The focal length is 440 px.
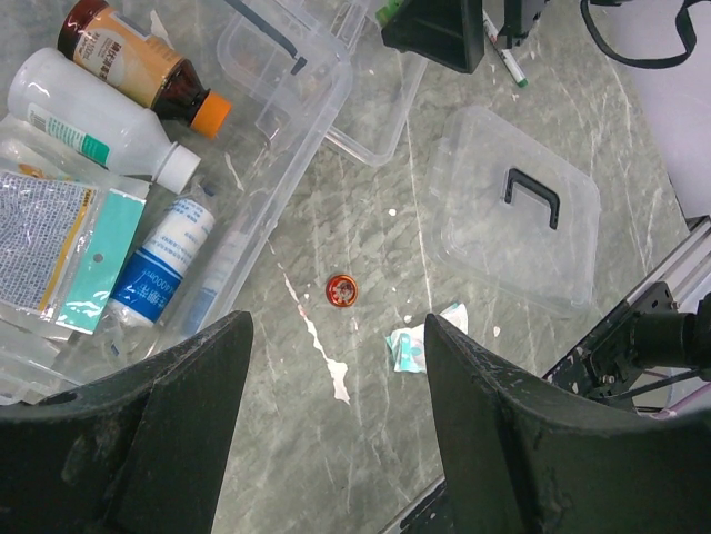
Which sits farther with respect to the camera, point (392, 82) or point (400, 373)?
point (392, 82)

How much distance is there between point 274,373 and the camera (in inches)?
12.63

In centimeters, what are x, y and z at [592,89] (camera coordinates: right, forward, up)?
(31.3, 56.5, 23.6)

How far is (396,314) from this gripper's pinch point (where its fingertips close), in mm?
231

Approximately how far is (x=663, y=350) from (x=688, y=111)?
38.3cm

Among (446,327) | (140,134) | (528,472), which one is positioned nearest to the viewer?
(528,472)

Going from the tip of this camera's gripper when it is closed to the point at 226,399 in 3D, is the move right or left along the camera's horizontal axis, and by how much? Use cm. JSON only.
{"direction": "left", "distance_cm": 3.7}

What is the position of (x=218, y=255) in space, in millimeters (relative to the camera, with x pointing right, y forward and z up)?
(-96, 306, 10)

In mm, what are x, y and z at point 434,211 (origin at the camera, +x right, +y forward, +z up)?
(76, 411, 55)

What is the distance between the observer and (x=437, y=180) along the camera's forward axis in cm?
41.6

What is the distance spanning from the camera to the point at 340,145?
0.347m

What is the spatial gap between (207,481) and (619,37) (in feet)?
2.540

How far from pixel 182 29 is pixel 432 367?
0.318 meters

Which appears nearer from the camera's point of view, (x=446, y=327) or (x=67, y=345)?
(x=446, y=327)

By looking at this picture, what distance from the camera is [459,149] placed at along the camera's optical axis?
431 mm

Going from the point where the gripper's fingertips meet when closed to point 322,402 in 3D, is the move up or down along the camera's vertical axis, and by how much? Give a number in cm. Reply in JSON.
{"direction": "down", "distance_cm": 8.3}

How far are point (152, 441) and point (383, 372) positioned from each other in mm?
297

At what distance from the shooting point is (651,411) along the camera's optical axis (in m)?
0.543

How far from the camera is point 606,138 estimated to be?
0.566m

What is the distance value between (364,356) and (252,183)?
164 millimetres

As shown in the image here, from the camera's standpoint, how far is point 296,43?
0.250m

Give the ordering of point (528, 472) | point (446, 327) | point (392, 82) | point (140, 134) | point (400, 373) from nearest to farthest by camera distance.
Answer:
point (528, 472), point (446, 327), point (140, 134), point (400, 373), point (392, 82)

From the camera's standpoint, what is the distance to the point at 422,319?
1.276ft

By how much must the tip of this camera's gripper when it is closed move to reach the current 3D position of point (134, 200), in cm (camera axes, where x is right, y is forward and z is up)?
(-12.6, 9.6, 5.8)

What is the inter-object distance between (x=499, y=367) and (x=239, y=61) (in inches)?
12.81

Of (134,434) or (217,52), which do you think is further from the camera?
(217,52)

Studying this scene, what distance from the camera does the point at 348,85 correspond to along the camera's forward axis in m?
0.240
